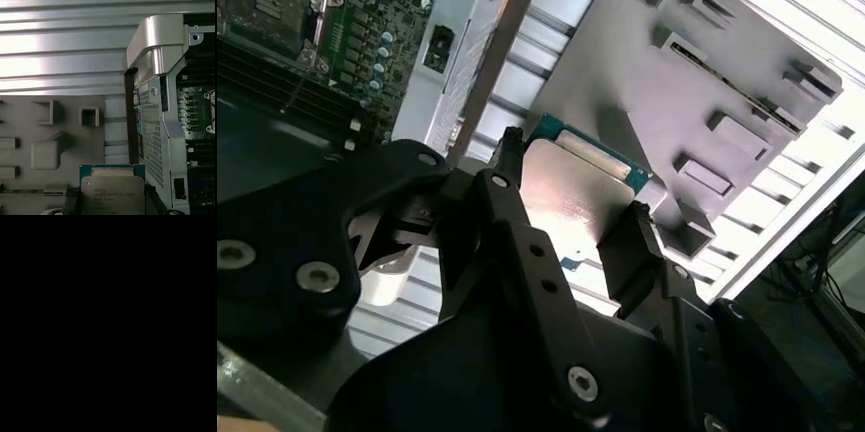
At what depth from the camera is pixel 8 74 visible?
1.220ft

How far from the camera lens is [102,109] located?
1.237ft

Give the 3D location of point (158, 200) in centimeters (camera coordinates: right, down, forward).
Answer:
(3.0, 5.6, 13.4)

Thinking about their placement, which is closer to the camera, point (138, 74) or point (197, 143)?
point (138, 74)

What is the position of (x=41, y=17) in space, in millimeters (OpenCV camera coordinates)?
(-114, -155, 378)

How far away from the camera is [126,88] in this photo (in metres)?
0.366

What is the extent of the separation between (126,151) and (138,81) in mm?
122

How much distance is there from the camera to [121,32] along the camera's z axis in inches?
15.20

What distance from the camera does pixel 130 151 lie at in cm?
36.5

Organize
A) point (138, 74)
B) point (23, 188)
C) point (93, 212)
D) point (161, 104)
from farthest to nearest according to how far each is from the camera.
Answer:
point (23, 188) > point (138, 74) > point (161, 104) > point (93, 212)

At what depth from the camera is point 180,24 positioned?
21.6 cm

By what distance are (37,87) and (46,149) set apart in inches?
6.84

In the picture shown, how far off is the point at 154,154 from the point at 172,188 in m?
0.061

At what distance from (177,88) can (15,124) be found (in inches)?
10.74

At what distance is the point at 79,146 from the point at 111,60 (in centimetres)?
15.7

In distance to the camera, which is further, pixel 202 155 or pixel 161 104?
pixel 202 155

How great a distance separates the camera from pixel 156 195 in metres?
0.142

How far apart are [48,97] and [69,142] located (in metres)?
0.084

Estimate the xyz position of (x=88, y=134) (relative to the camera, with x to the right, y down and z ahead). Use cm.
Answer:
(-3.3, 4.6, 37.2)

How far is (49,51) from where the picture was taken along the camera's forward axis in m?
0.378

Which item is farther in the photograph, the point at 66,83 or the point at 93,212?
the point at 66,83

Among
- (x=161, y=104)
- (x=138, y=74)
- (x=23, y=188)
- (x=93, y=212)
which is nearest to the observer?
(x=93, y=212)

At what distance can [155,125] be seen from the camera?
0.257m
